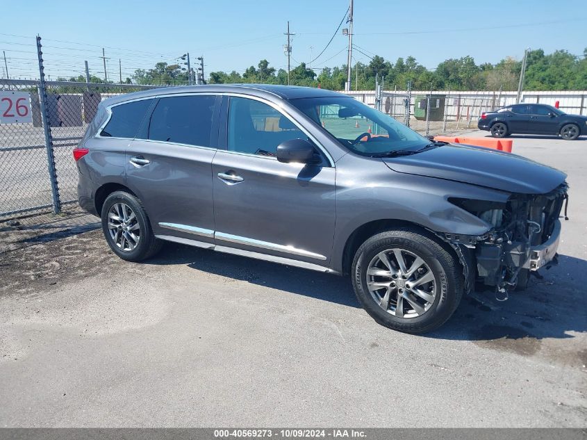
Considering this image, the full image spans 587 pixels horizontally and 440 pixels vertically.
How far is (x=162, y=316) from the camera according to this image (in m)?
4.34

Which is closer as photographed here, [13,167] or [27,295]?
[27,295]

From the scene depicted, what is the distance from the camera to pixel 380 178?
12.8ft

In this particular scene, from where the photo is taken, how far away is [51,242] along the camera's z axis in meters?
6.39

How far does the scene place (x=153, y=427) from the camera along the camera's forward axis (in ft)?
9.51

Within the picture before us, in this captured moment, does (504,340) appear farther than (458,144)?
No

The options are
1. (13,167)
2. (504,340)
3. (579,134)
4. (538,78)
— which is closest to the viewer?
(504,340)

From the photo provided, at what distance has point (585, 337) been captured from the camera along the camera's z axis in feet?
12.7

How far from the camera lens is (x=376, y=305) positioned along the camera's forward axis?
4.04 metres

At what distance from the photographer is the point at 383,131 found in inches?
195

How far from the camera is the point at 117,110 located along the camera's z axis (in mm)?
5707

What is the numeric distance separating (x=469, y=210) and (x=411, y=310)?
3.07 ft

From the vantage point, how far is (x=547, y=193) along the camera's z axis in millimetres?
3707

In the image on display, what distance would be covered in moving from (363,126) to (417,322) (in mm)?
2077

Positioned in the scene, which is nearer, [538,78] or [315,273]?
[315,273]

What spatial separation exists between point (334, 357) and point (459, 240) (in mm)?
1268

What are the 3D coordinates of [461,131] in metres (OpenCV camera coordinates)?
(9.29, -4.91, 27.02)

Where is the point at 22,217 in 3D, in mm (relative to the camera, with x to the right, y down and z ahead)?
(-4166, -32, 7520)

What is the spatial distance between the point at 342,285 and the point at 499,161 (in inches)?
74.8

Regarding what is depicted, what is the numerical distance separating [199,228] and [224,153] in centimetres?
81

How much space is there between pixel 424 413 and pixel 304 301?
71.6 inches

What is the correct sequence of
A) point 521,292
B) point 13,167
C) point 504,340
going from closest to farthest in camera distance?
point 504,340
point 521,292
point 13,167

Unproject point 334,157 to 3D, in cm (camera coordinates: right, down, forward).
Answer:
(35, -53, 413)
